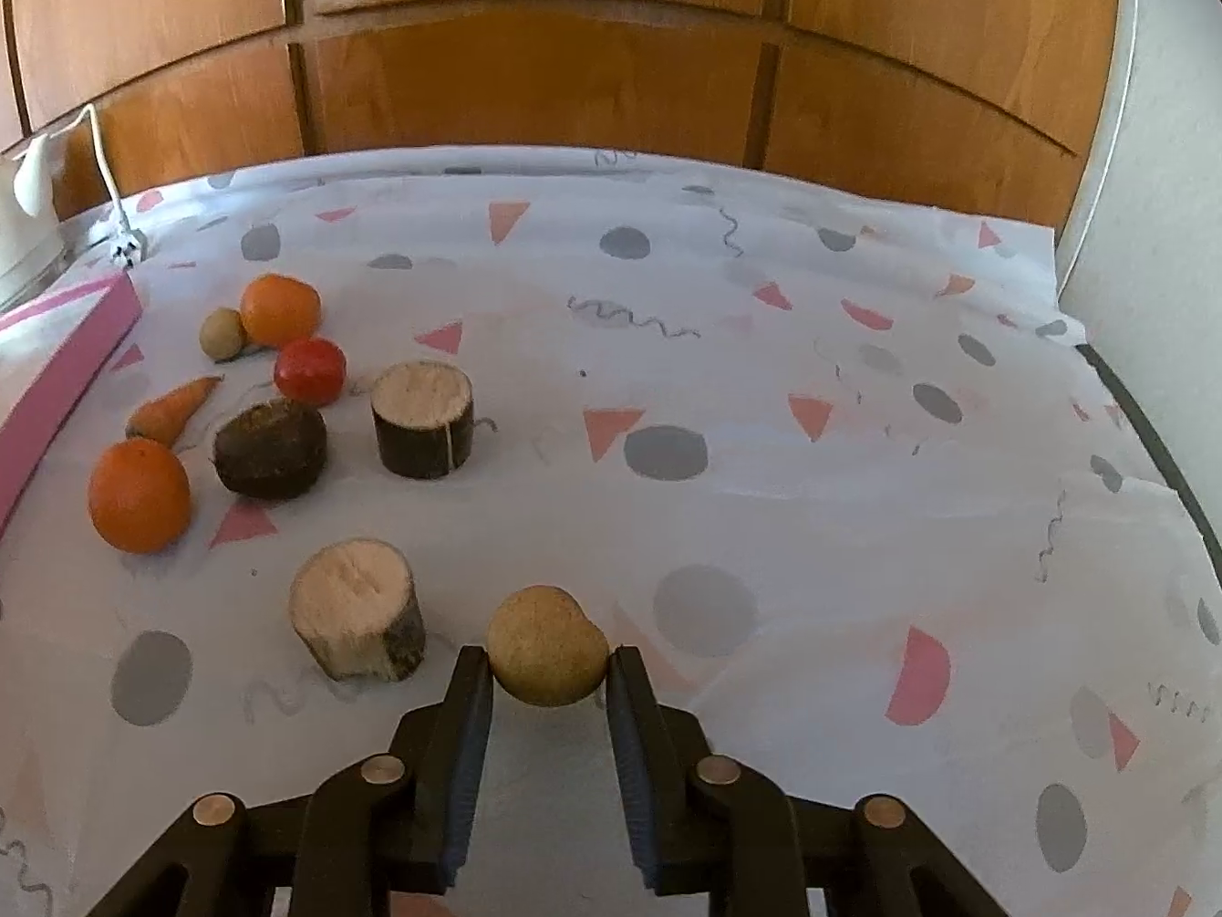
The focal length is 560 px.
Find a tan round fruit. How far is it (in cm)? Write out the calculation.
Location: (547, 645)
Opposite edges: (502, 600), (584, 698)
Apparent span = √((584 - 502)² + (698 - 600)²) = 128 px
Real span ≈ 2.7 cm
Depth = focal length · real span / apparent span = 560 · 2.7 / 128 = 11.8 cm
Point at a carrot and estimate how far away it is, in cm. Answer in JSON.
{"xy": [170, 408], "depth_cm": 19.3}
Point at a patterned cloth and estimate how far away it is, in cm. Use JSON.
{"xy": [834, 442], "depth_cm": 20.3}
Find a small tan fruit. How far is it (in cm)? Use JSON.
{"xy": [223, 330], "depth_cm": 22.5}
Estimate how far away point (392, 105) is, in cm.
36.4
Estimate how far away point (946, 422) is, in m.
0.218
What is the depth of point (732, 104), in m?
0.349
